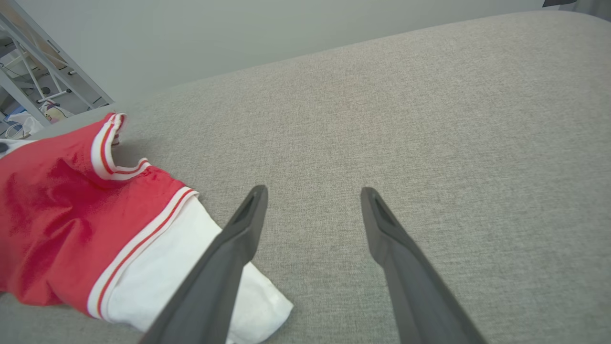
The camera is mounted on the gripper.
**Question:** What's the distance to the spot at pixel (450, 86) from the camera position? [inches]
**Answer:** 8.9

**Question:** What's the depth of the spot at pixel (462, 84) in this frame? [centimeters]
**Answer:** 22.5

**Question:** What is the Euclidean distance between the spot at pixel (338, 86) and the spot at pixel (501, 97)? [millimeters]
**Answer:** 155

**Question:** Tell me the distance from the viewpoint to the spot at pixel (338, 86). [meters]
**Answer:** 0.266

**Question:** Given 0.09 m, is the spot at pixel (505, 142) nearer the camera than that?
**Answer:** no

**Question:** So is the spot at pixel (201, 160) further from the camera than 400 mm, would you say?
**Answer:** no

